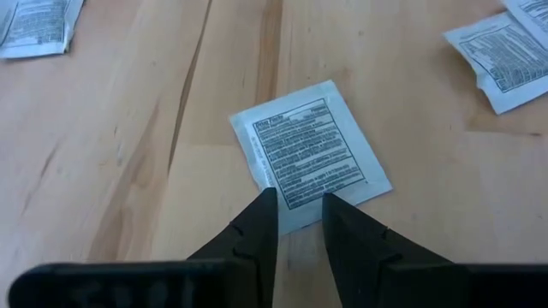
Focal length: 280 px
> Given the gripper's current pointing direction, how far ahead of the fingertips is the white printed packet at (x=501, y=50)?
about 54 mm
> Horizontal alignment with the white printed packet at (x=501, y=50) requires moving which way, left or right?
right
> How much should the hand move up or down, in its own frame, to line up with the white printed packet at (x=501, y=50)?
58 mm up
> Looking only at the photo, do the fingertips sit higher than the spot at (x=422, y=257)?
yes
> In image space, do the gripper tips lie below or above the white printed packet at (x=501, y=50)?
below
